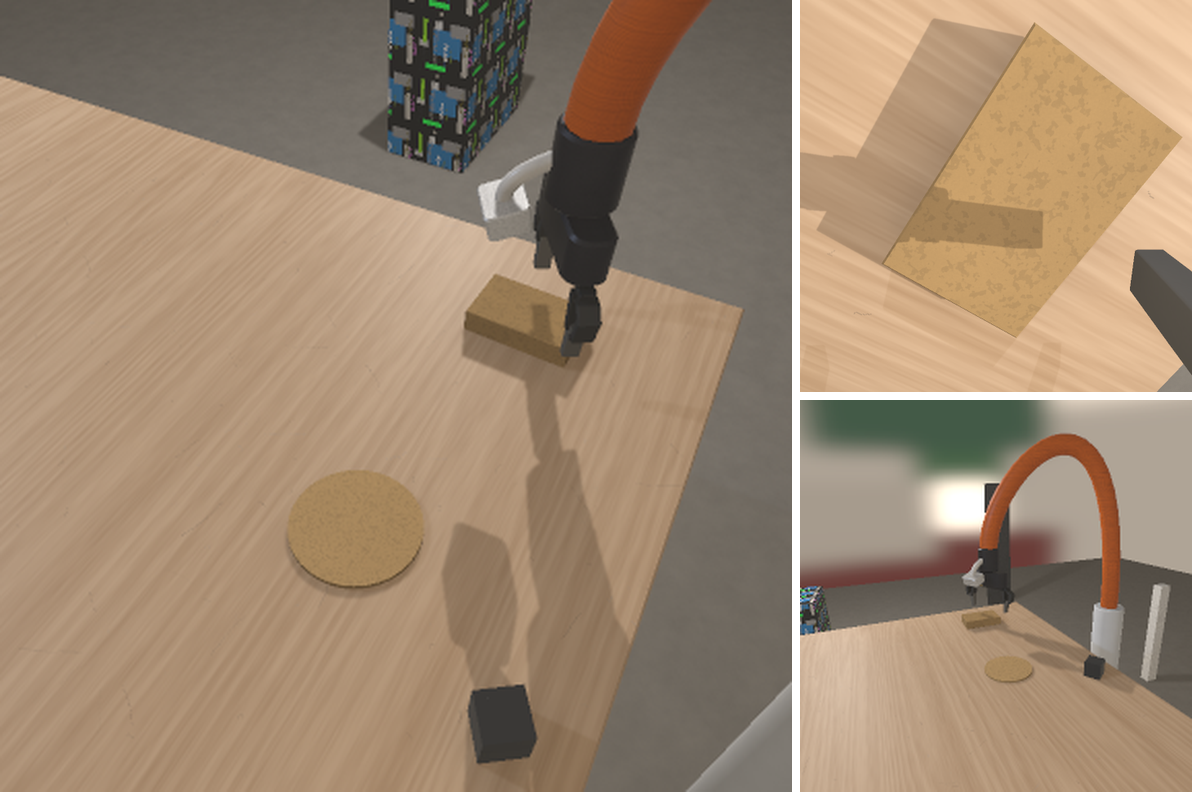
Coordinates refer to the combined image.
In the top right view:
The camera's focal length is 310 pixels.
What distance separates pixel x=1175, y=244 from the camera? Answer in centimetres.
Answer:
14.5 cm
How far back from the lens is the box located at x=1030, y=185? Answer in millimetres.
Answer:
111 mm
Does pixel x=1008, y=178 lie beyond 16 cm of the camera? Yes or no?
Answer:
no
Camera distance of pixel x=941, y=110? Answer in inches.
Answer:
4.9 in
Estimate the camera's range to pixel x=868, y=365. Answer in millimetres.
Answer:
161 mm
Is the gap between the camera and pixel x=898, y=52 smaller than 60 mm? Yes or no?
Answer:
no
